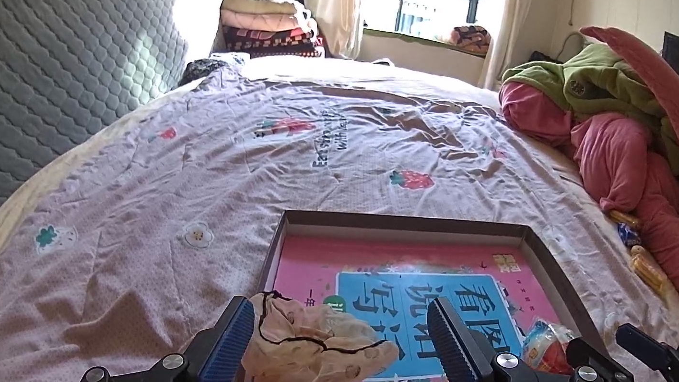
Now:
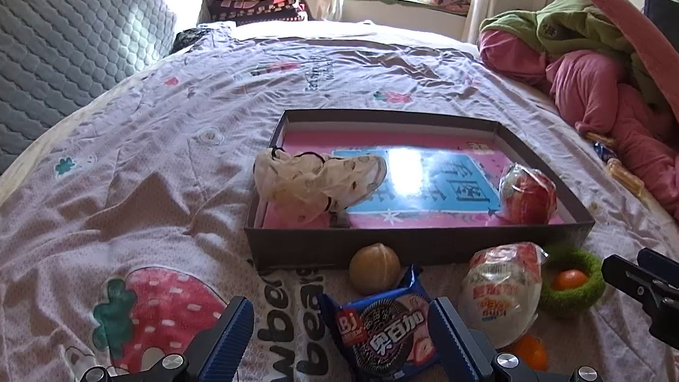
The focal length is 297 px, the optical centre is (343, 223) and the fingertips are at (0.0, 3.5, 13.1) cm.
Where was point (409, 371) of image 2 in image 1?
out of view
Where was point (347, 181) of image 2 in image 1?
[350, 368]
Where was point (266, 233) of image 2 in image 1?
out of view
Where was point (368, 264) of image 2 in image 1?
out of view
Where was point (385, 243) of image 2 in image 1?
out of view
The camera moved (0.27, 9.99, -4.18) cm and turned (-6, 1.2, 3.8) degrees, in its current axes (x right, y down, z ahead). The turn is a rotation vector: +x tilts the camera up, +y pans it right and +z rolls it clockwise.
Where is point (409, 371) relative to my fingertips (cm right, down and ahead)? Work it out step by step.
Same point in image 1: out of view, so can't triangulate
Estimated depth ~ 13.9 cm
Right of the camera ~ 3.5 cm
Down from the camera ~ 7.7 cm
From the fingertips = (right, down, depth) - fingertips = (3.5, 7.7, 13.9) - (0.0, 3.5, 13.1) = (3.5, 4.2, 0.8) cm
If I closed now, would that point be between the fingertips? no
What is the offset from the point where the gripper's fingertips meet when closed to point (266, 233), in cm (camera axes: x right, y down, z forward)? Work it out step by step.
Same point in image 1: out of view, so can't triangulate
Estimated depth ~ 18.6 cm
Right of the camera ~ -5.0 cm
Down from the camera ~ 0.7 cm
From the fingertips = (right, down, depth) - fingertips = (-5.0, 0.7, 18.6) - (0.0, 3.5, 13.1) = (-5.0, -2.8, 5.5) cm
If I closed now, would that point be between the fingertips? no
